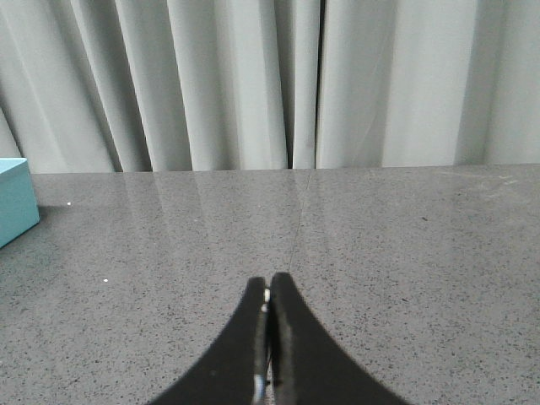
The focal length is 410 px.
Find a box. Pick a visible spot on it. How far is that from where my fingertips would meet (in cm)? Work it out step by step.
Where the fingertips would meet: pixel (278, 306), depth ≈ 11.7 cm
Box: pixel (15, 202), depth ≈ 60.3 cm
Ahead = object depth − fingertip depth = 60.3 − 11.7 = 48.6 cm
Right of the fingertips ≈ -36.5 cm
Down from the fingertips ≈ -1.7 cm
Total distance = √(ahead² + right² + down²) = √(48.6² + (-36.5)² + (-1.7)²) = 60.8 cm
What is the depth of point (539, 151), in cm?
69.2
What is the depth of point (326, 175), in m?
0.724
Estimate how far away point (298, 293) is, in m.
0.100
